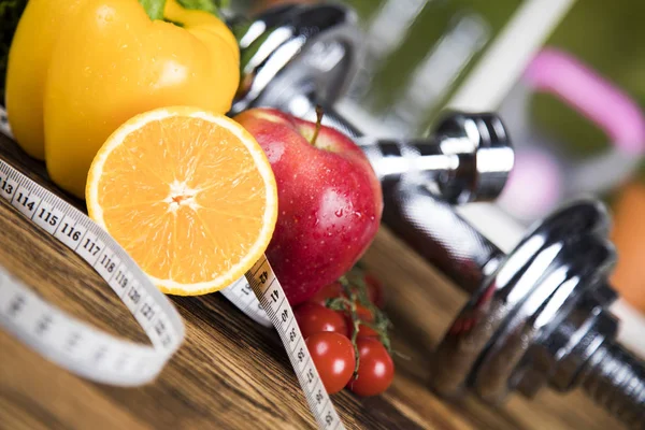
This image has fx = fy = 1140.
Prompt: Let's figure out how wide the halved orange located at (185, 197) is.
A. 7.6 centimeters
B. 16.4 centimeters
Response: A

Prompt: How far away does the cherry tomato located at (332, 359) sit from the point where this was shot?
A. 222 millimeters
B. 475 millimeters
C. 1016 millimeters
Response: B

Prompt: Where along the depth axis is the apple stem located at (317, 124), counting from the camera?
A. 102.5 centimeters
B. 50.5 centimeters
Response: B

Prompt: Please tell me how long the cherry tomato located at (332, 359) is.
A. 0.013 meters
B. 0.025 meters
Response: B

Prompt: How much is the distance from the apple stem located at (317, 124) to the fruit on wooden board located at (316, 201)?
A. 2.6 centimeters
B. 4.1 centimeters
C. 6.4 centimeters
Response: B

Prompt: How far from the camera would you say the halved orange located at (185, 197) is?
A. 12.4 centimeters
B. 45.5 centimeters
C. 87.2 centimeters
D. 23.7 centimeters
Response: B

